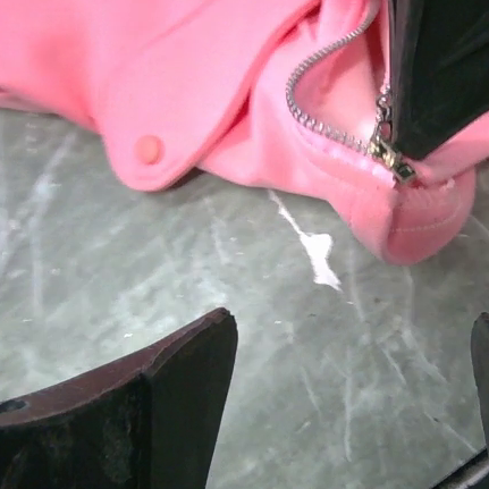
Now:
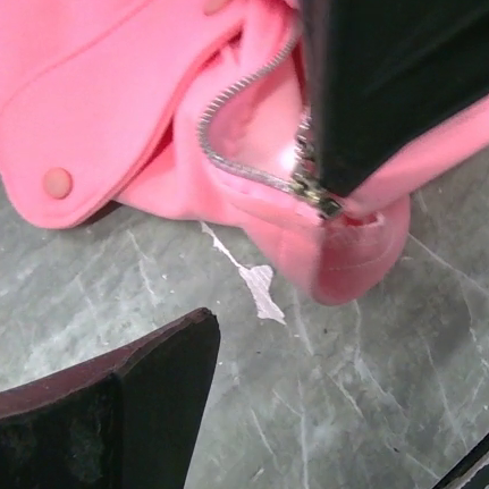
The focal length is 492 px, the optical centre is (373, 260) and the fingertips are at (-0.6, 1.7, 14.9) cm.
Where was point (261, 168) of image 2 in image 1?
[341, 130]
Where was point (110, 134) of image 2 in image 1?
[195, 105]
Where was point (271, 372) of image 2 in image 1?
[323, 335]
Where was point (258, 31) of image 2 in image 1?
[337, 5]
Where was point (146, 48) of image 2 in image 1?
[232, 24]
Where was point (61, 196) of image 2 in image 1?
[151, 162]
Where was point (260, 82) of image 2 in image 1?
[340, 51]
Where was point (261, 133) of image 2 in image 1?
[339, 101]
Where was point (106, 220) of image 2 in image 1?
[188, 186]
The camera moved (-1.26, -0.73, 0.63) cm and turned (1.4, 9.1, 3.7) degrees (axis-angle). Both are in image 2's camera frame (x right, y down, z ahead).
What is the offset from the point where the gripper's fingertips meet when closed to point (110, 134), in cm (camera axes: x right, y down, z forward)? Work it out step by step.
In image 1: (195, 105)
Lens distortion: small
With the camera's turn undone = (195, 105) rotated by (-1.4, -9.1, -3.7) degrees = (92, 122)
Disparity in x = 92 - 110 = -18 px
Pixels from centre = 92 - 373 = -281 px
Depth = (focal length × move right - pixels from centre × move ahead) / disparity = (492 × (-1.26) - (-281) × 0.63) / (-18) = (-619.92 - (-177.03)) / (-18) = -442.89 / (-18) = 24.6 cm
Right of the camera ≈ -13.3 cm
Down from the camera ≈ -6.4 cm
Offset = (right, down, depth) - fingertips = (-13.3, -6.4, 24.6) - (-0.6, 1.7, 14.9) = (-12.7, -8.1, 9.7) cm
Between the fingers? no
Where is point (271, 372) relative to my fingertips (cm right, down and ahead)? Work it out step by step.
In image 1: (323, 335)
Lens distortion: small
With the camera's turn undone = (323, 335) rotated by (-1.4, -9.1, -3.7) degrees = (247, 355)
Disparity in x = 247 - 271 = -24 px
Pixels from centre = 247 - 373 = -126 px
Depth = (focal length × move right - pixels from centre × move ahead) / disparity = (492 × (-1.26) - (-126) × 0.63) / (-24) = (-619.92 - (-79.38)) / (-24) = -540.54 / (-24) = 22.5 cm
Right of the camera = (x - centre x) × depth / focal length = (271 - 373) × 22.5 / 492 = -4.7 cm
Down from the camera = (y - centre y) × depth / focal length = (372 - 260) × 22.5 / 492 = 5.1 cm
Offset = (right, down, depth) - fingertips = (-4.7, 5.1, 22.5) - (-0.6, 1.7, 14.9) = (-4.1, 3.4, 7.6) cm
Between the fingers? no
